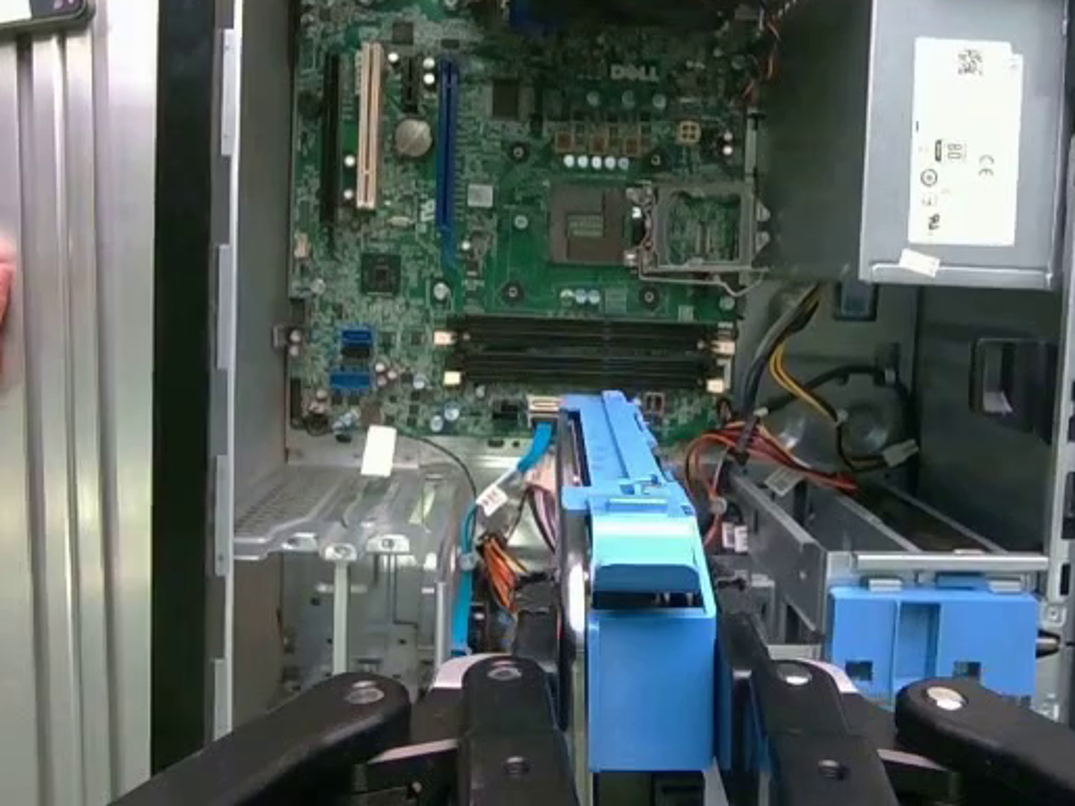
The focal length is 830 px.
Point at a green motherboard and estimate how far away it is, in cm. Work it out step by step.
Position in the image: (518, 211)
Edges: (514, 432), (527, 23)
Span in pixels = sqrt((527 - 514)**2 + (432 - 23)**2) = 409 px
Real span ~ 22.1 cm
Distance from the camera = focal length * real span / span in pixels = 830 * 22.1 / 409 = 44.8 cm
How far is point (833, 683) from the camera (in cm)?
10.9
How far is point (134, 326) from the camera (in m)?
0.457
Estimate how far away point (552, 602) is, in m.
0.146
